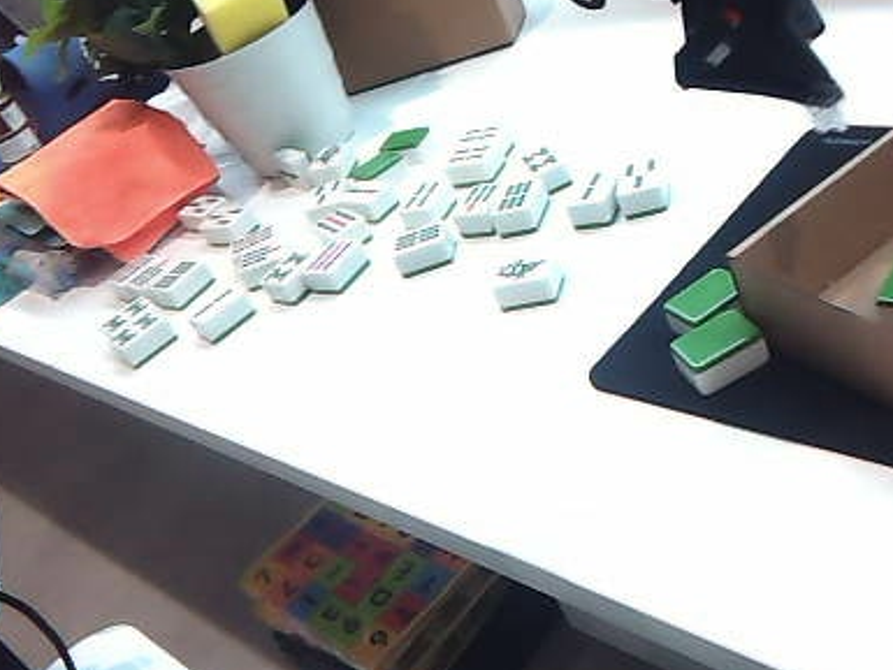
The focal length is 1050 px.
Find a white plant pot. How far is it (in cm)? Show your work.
Location: (272, 93)
Edge pixels: (216, 128), (335, 66)
Size in pixels = sqrt((335 - 216)**2 + (128 - 66)**2) = 134 px
Actual size ~ 13.5 cm
Distance = focal length * actual size / size in pixels = 1050 * 13.5 / 134 = 105.8 cm
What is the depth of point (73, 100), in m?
1.428
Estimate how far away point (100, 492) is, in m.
2.151
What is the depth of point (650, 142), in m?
0.843
